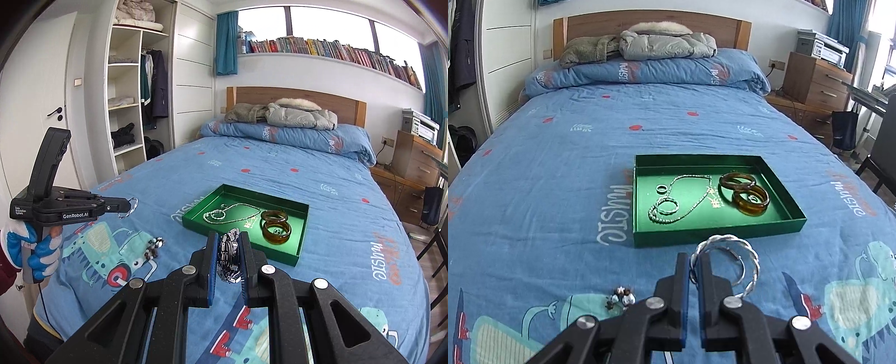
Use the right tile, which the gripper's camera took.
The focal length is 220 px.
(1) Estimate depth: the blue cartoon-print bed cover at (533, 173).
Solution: around 475 millimetres
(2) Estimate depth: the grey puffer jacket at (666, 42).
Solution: around 1139 millimetres
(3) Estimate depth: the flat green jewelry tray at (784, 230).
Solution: around 349 millimetres
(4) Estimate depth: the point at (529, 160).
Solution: around 523 millimetres
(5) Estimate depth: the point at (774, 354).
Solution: around 46 millimetres
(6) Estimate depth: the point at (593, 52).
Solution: around 1092 millimetres
